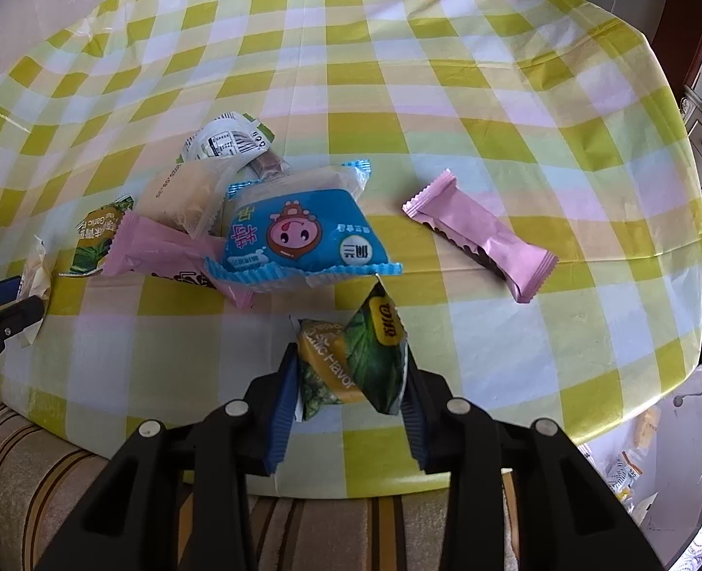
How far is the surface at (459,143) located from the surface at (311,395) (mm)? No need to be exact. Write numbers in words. Two hundred millimetres.
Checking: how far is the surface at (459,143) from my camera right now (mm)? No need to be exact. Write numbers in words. One hundred ninety-nine millimetres.
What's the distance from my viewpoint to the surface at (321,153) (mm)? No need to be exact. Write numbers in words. One hundred eighty-nine millimetres.
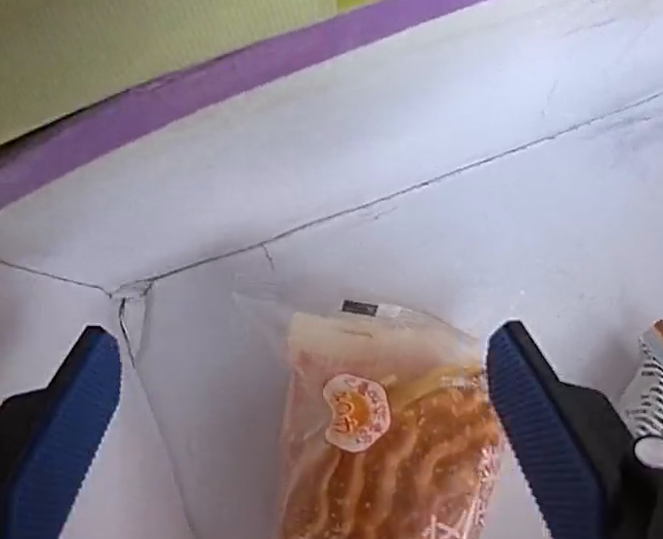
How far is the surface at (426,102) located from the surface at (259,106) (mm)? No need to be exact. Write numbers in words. Forty-six millimetres.
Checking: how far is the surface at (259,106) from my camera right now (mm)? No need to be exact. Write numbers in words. One hundred three millimetres.
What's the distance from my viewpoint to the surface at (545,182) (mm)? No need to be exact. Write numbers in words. Two hundred millimetres.
